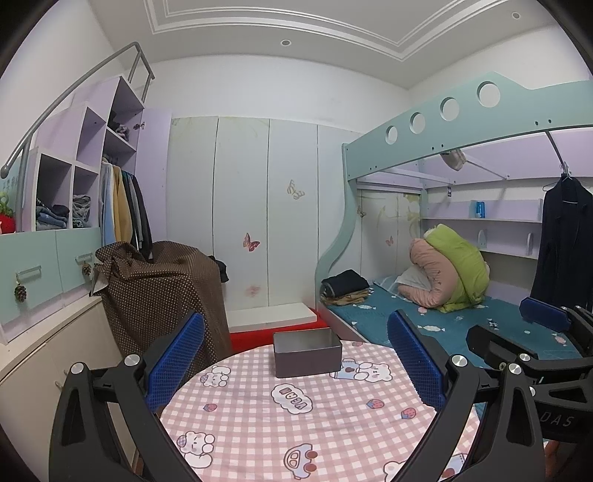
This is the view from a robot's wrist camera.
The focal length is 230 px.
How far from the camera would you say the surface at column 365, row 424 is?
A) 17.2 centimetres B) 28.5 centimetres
B)
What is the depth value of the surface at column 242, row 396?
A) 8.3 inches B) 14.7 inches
B)
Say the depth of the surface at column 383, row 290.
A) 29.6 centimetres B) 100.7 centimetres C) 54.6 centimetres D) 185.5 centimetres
D)
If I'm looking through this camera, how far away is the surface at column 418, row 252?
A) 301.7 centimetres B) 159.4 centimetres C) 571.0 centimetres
B)
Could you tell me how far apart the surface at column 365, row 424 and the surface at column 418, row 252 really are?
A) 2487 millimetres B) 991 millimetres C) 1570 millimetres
C)
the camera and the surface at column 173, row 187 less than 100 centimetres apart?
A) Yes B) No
B)
